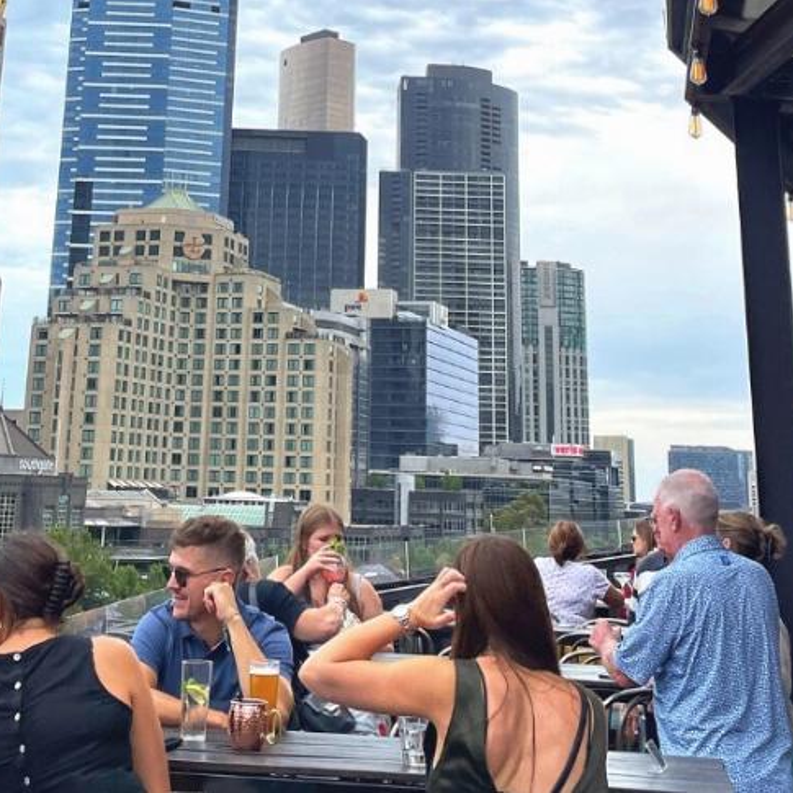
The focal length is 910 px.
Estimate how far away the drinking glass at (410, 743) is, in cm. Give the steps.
Edges: (412, 717), (411, 768)
Physical span ≈ 15.1 cm
Span in the image = sqrt((412 - 411)^2 + (768 - 717)^2) = 51 px
Distance = focal length * physical span / span in the image = 910 * 15.1 / 51 = 269.4 cm
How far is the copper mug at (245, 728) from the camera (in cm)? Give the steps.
Edges: (248, 698), (248, 751)
Physical span ≈ 16.3 cm
Span in the image = 751 - 698 = 53 px
Distance = focal length * physical span / span in the image = 910 * 16.3 / 53 = 279.9 cm
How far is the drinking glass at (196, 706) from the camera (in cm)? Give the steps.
Edges: (197, 659), (195, 742)
Physical span ≈ 26.5 cm
Span in the image = sqrt((197 - 195)^2 + (742 - 659)^2) = 83 px
Distance = focal length * physical span / span in the image = 910 * 26.5 / 83 = 290.5 cm
